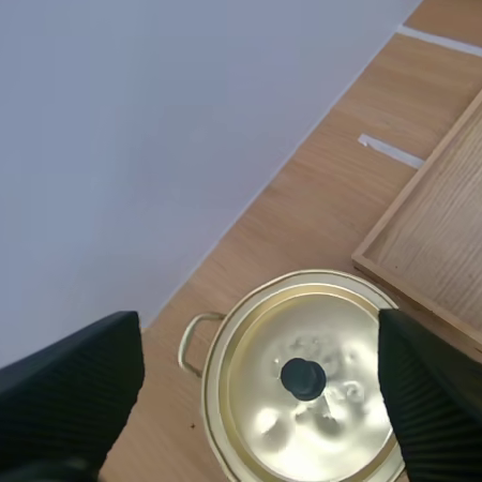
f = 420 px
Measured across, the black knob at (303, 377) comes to 3.2 cm.
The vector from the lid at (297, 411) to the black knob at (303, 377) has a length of 3.3 cm.
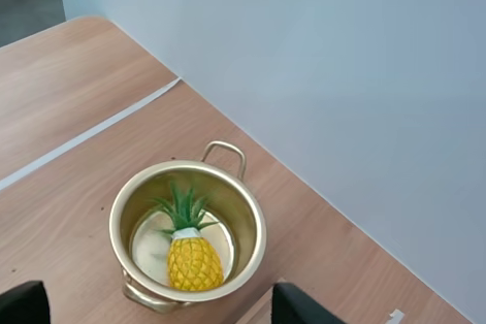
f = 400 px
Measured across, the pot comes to 16.3 cm.
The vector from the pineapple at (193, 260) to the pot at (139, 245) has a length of 8.4 cm.
